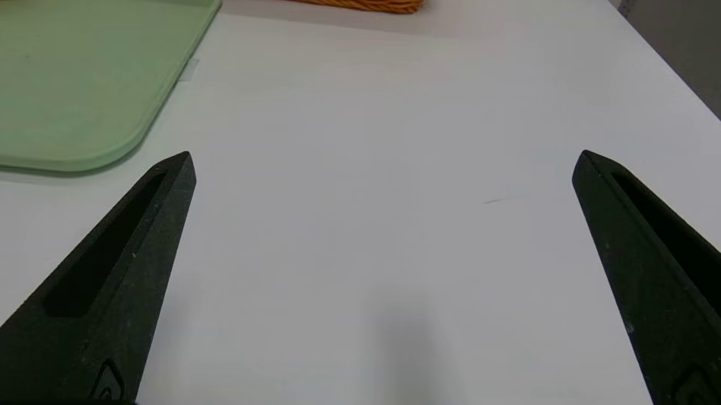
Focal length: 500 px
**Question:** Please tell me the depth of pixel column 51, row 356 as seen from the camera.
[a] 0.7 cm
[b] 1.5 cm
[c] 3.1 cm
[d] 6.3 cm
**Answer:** d

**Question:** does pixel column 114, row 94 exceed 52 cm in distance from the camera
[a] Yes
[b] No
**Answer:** b

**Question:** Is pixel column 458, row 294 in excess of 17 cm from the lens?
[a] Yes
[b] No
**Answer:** a

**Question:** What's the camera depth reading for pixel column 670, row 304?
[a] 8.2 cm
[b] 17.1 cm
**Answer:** a

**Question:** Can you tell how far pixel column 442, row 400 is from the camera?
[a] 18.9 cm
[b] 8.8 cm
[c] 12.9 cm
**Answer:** a

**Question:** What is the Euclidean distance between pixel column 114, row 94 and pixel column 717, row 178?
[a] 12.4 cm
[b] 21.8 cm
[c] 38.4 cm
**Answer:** c

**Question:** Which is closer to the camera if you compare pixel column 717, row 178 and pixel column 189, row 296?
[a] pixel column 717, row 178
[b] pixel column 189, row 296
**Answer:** b

